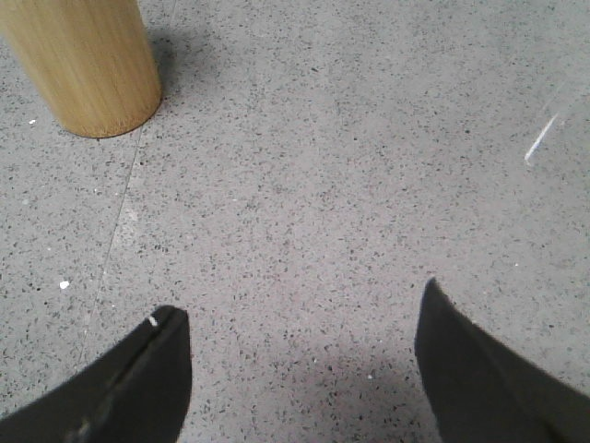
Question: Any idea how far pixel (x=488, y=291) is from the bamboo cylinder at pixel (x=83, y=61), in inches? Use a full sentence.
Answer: The real-world distance between pixel (x=488, y=291) and the bamboo cylinder at pixel (x=83, y=61) is approximately 10.8 in.

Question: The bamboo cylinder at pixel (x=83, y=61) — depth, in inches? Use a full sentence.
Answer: The scene depth at the bamboo cylinder at pixel (x=83, y=61) is 10.5 in.

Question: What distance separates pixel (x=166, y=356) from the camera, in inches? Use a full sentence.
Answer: In this image, the depth of pixel (x=166, y=356) is roughly 3.9 in.

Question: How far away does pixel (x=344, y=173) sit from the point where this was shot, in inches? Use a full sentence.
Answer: The distance from the camera to pixel (x=344, y=173) comes out to 12.4 in.

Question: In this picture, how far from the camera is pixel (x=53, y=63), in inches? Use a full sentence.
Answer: The distance from the camera to pixel (x=53, y=63) comes out to 10.3 in.

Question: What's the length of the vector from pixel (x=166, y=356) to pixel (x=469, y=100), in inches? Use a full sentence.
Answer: Measured in 3D, the distance from pixel (x=166, y=356) to pixel (x=469, y=100) is 12.8 in.

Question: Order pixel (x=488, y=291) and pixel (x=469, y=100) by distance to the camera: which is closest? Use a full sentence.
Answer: When pixel (x=488, y=291) and pixel (x=469, y=100) are compared by distance to the camera, the closer is pixel (x=488, y=291).

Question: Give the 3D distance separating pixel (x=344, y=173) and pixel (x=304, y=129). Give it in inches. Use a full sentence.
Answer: The real-world distance between pixel (x=344, y=173) and pixel (x=304, y=129) is approximately 1.9 in.

